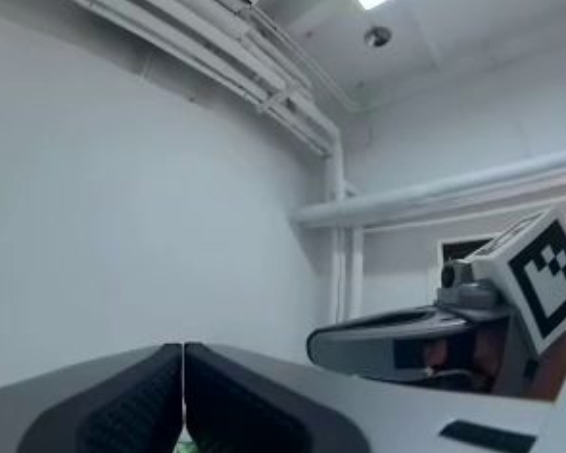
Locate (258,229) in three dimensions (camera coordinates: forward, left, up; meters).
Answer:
(2.331, 0.192, -0.024)

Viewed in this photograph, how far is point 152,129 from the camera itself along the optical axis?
1.655 metres

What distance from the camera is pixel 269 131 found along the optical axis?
2.688 metres

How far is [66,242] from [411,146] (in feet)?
9.049

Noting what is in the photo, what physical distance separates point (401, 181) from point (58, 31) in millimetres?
2838

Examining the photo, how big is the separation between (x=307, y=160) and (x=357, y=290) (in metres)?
1.445

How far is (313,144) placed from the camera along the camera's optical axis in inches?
107.75

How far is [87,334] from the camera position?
1.171 m

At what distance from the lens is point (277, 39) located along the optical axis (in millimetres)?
2044

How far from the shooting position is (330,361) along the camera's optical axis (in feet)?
0.647

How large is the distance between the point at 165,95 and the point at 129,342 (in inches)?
64.51

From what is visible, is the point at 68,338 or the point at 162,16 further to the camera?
the point at 162,16

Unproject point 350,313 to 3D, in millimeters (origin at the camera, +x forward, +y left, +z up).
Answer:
(2484, -574, -717)

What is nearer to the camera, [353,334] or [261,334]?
[353,334]

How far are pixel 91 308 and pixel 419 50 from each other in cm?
318.9

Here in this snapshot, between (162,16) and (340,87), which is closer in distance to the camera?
(162,16)

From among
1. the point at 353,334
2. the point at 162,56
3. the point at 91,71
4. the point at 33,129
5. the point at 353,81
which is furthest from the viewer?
the point at 353,81

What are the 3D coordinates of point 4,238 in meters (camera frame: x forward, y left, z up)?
(0.897, 1.214, -0.078)

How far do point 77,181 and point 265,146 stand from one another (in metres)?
1.720

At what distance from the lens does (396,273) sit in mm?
2567

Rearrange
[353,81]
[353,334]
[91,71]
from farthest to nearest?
[353,81]
[91,71]
[353,334]

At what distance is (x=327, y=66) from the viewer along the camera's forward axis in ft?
8.544

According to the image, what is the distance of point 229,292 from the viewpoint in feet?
6.525
